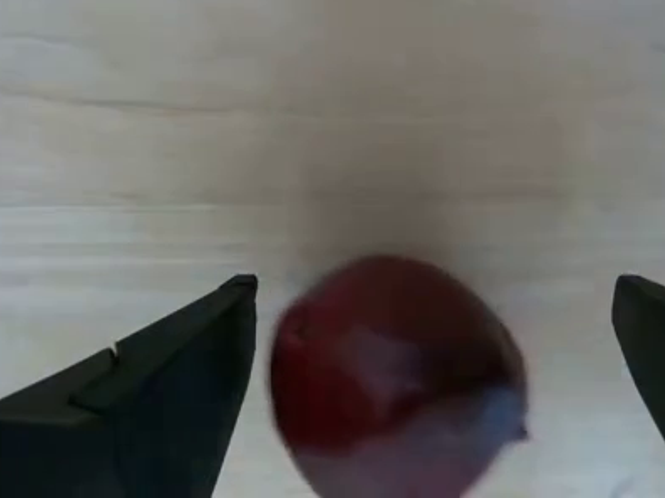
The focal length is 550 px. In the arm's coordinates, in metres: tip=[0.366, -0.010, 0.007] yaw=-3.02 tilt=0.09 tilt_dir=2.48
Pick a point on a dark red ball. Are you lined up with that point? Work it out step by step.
Dark red ball: pixel (351, 391)
Where the gripper would land: (424, 259)
Offset right in the picture ≈ -0.017 m
Offset up in the picture ≈ -0.005 m
Picture right, in the arm's axes = (cos(yaw), sin(yaw)) = (cos(-3.02), sin(-3.02)) = (-0.993, -0.121)
Picture up, in the arm's axes = (-sin(yaw), cos(yaw)) = (0.121, -0.993)
Move = offset right · picture right + offset up · picture up = -0.017 · (-0.993, -0.121) + (-0.005) · (0.121, -0.993) = (0.016, 0.007) m
Target = tip + move = (0.366, -0.010) + (0.016, 0.007) = (0.382, -0.003) m
Distance to move = √(0.016² + 0.007²) = 0.017 m
Lined up (within 0.02 m)? 0.017 < 0.02, so yes
